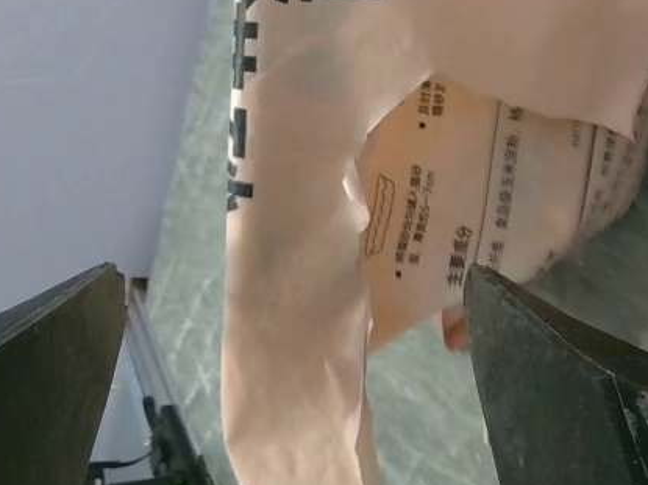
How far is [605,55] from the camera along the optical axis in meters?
0.150

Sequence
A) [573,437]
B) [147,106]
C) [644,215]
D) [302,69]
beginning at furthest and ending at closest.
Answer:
[147,106] > [644,215] > [302,69] > [573,437]

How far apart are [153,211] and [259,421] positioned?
0.554 m

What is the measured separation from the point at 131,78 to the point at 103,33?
5.2 centimetres

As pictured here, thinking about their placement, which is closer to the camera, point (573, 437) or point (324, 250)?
point (573, 437)

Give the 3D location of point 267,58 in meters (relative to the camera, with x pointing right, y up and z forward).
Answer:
(-0.012, 0.040, 0.131)

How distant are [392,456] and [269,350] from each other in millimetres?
165

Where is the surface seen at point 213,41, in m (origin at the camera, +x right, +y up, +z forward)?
(-0.103, 0.187, 0.558)

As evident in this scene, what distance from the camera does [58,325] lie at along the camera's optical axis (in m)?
0.110

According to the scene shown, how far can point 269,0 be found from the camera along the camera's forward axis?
4.98 inches

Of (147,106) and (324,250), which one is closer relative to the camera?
(324,250)

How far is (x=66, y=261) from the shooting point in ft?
2.205

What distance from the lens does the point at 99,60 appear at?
0.593 meters

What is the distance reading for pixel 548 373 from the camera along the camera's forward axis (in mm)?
97

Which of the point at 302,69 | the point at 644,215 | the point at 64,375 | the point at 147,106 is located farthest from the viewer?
the point at 147,106

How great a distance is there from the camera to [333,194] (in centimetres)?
14.4

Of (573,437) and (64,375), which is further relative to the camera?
(64,375)

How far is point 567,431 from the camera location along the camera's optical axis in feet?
0.297

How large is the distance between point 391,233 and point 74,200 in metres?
0.551

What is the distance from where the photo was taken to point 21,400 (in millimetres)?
98

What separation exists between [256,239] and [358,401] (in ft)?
0.168

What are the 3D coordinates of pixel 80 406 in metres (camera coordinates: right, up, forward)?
(-0.048, -0.032, 0.121)

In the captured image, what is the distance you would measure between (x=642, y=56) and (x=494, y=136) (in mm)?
41
